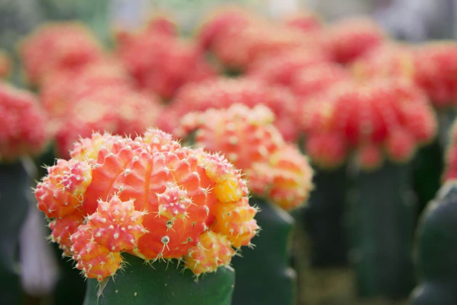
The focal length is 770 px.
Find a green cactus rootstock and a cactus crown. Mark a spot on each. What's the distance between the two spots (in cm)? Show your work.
Green cactus rootstock: pixel (382, 231), depth: about 33.9 cm
Cactus crown: pixel (146, 204), depth: about 21.9 cm
Difference across the image: about 9.3 cm
Depth difference = 33.9 - 21.9 = 12.0 cm
Total distance = sqrt(difference across the image^2 + depth difference^2) = sqrt(9.3^2 + 12.0^2) = 15.2 cm
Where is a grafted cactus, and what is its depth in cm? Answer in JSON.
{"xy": [57, 49], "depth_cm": 44.9}
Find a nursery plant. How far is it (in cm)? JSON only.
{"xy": [375, 172], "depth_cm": 33.4}
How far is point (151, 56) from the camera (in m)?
0.428
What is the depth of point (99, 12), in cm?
59.2
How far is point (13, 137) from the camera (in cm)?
30.7
